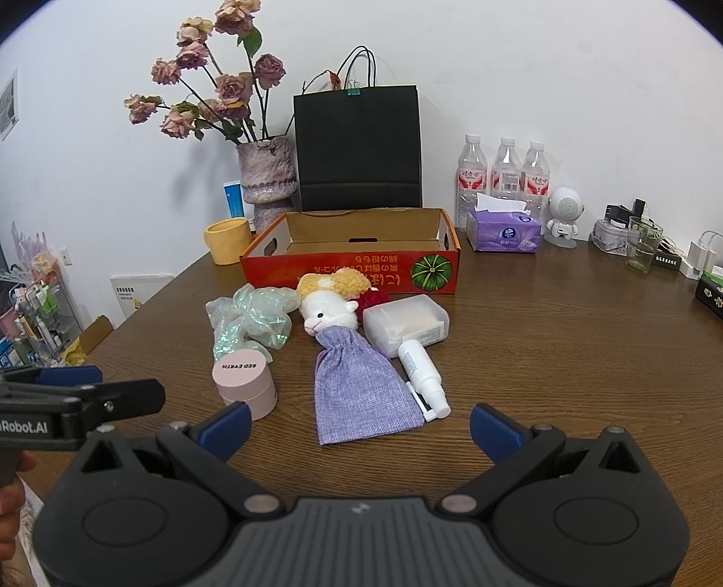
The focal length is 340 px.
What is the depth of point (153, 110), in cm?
53.1
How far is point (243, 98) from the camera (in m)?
0.513
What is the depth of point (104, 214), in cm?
97.2
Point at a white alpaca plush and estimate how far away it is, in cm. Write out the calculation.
Position in the image: (325, 308)
Edges: (302, 315), (357, 306)
Span in pixels = √((357 - 302)² + (315 - 306)²) = 56 px
Actual span ≈ 6.7 cm
Distance = focal length × actual span / span in pixels = 340 × 6.7 / 56 = 40.7 cm
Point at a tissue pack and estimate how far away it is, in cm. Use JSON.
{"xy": [490, 231], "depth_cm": 59.7}
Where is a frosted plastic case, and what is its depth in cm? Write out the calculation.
Position in the image: (395, 323)
Edges: (366, 336), (448, 314)
Span in pixels = √((448 - 366)² + (336 - 314)²) = 85 px
Actual span ≈ 9.8 cm
Distance = focal length × actual span / span in pixels = 340 × 9.8 / 85 = 39.2 cm
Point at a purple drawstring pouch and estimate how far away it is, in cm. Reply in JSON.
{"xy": [362, 398], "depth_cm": 32.6}
